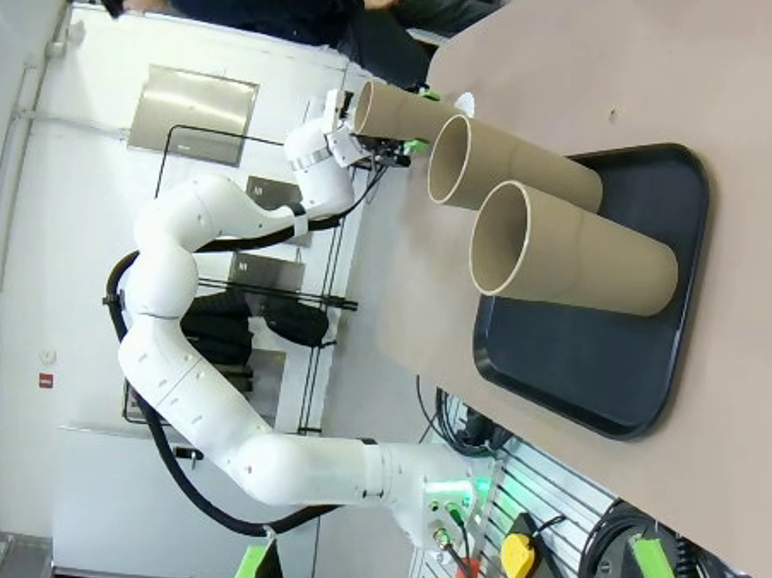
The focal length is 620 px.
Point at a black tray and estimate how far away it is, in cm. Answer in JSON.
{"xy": [598, 368], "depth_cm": 57.1}
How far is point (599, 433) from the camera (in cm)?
53.7
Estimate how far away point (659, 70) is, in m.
0.52
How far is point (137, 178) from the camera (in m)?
3.75
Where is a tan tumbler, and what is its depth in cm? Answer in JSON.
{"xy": [541, 248], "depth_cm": 41.2}
